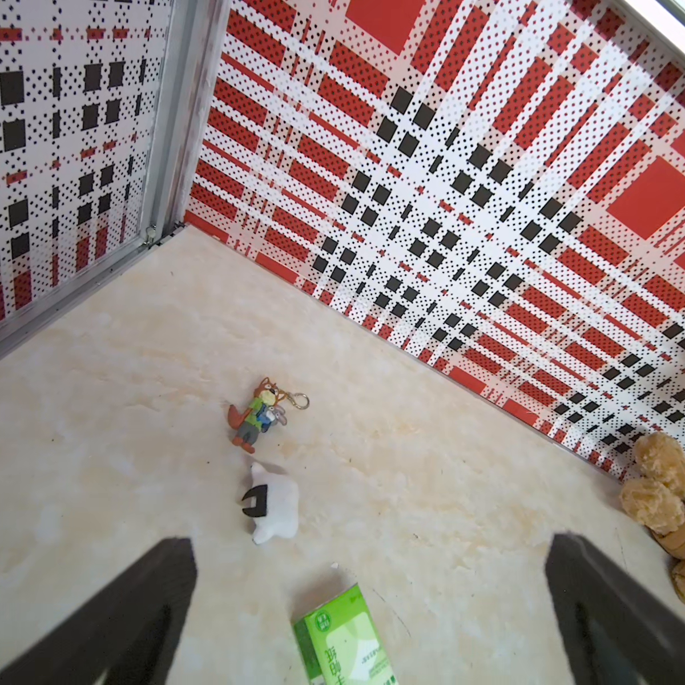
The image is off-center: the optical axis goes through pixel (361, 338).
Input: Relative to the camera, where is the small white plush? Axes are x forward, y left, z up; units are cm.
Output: [32.3, 7.8, -13.7]
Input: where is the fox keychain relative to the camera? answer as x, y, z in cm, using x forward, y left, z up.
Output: [37.3, 11.3, -7.6]
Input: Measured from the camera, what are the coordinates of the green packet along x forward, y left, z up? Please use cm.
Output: [27.9, 1.8, -21.3]
